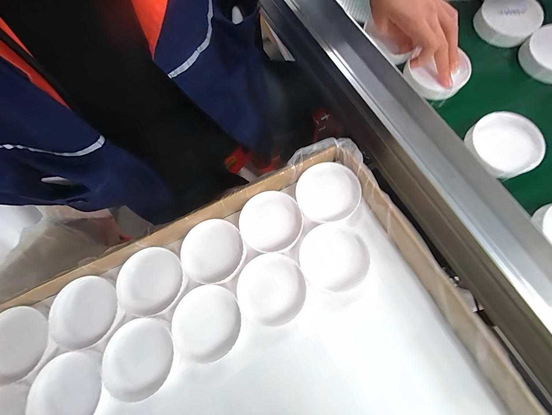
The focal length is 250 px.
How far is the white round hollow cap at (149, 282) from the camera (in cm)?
30.0
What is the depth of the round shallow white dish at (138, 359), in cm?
26.8
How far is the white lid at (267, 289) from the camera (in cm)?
28.7
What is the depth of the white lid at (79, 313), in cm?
29.1
